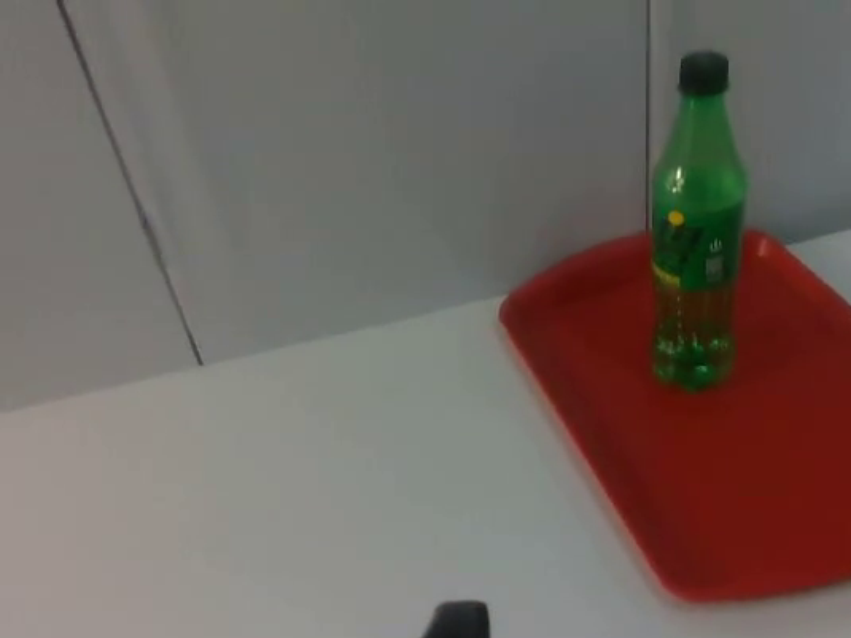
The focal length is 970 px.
Measured across, the upright bottle at (699,223) comes to 59 millimeters.
The 3D distance between the tray at (796,462) and the upright bottle at (699,223) comes to 176 millimeters.
Measured along its longest side, the upright bottle at (699,223) is about 239 millimeters.
